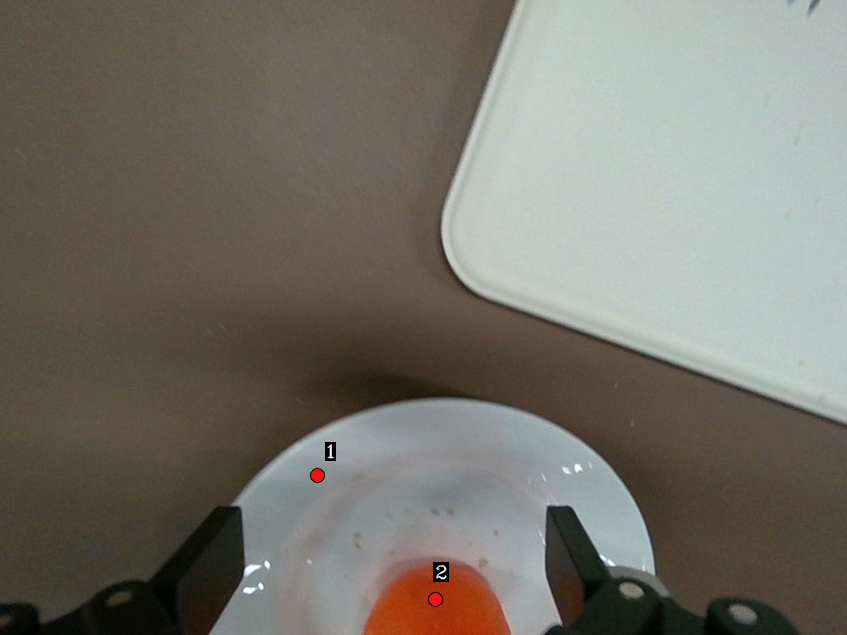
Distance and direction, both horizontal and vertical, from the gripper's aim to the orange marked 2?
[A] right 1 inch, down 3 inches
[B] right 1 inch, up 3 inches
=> A
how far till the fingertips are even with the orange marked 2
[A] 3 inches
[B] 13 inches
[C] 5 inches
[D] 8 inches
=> A
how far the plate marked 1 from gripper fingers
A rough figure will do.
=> 4 inches
